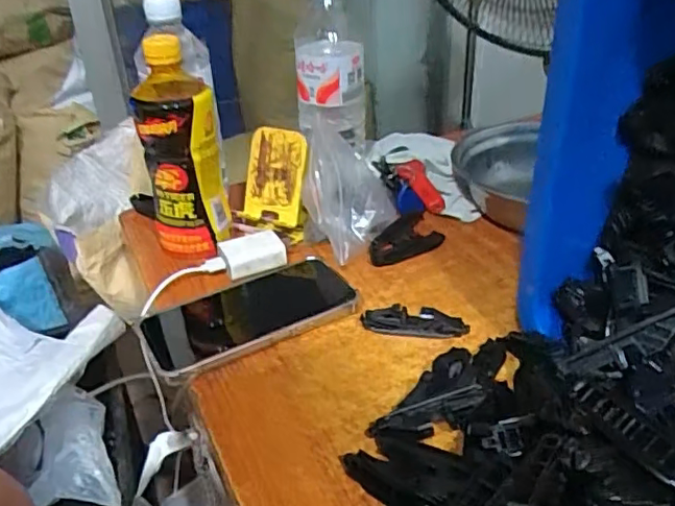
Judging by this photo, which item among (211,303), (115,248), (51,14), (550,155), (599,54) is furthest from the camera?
(51,14)

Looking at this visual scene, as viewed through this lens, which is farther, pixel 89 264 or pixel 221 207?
pixel 89 264

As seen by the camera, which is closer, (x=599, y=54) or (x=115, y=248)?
(x=599, y=54)

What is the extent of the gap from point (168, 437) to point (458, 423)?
341mm

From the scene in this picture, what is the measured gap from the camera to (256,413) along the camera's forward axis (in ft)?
1.360

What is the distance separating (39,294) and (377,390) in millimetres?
742

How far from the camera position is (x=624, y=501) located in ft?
0.913

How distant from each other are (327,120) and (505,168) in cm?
20.5

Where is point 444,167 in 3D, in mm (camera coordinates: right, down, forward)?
(111, -88, 646)

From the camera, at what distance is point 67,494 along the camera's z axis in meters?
0.735

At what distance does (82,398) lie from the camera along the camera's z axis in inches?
31.96

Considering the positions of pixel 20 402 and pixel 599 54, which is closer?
pixel 599 54

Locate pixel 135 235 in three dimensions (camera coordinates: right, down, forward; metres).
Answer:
(-0.214, -0.018, 0.657)

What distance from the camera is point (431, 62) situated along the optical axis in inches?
63.99

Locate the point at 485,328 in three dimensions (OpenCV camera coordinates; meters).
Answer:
(0.115, 0.059, 0.480)

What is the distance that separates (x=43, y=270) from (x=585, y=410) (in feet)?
2.908

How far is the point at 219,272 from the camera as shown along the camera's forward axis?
549mm

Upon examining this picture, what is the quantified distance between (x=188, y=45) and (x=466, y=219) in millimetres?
312

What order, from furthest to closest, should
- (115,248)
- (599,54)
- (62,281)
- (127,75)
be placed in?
1. (127,75)
2. (62,281)
3. (115,248)
4. (599,54)

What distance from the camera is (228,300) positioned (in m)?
0.653

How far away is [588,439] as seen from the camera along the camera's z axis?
0.301 metres

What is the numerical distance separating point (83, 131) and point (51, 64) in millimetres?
469

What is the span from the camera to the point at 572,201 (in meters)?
0.413
